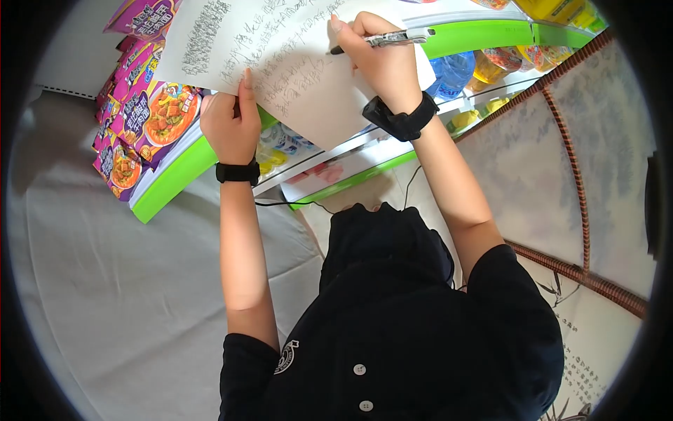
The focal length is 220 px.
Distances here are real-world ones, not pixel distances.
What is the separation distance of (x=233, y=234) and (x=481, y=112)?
137.5cm

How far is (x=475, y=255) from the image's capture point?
0.238 m

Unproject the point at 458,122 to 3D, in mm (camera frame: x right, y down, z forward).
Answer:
(643, -437, 926)

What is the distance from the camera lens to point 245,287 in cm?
27.4

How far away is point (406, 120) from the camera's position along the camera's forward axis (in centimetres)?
20.5

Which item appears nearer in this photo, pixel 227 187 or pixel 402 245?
pixel 227 187

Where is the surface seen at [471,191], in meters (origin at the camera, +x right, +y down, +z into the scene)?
(0.186, -0.020, 0.249)

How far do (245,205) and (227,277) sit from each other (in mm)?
112

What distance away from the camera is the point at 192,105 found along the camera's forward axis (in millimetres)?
219

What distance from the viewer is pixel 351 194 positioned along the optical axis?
1377mm

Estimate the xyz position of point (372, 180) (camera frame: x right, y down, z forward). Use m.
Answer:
(0.235, -0.159, 1.320)

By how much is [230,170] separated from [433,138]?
0.247m

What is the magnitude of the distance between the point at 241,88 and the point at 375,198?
119.7 centimetres

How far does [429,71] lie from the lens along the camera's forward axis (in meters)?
0.235

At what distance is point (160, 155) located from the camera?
25.1cm

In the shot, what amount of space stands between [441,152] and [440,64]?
352 millimetres

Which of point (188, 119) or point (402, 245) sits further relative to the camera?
point (402, 245)

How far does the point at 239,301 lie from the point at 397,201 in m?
1.174

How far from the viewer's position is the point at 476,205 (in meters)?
0.253

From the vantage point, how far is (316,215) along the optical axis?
4.594ft
